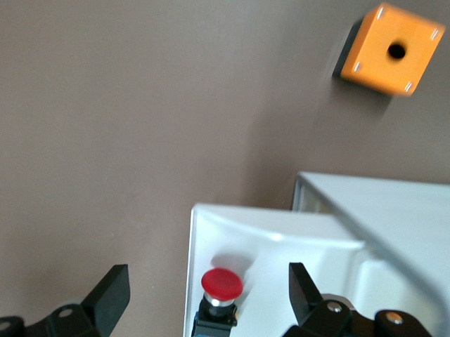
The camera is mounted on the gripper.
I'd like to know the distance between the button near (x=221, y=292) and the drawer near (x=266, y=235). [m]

About 0.075 metres, straight-line.

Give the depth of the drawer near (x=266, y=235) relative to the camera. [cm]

The depth is 22.2 centimetres.

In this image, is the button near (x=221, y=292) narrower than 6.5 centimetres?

Yep.

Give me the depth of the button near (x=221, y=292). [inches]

It's 9.8 inches away.

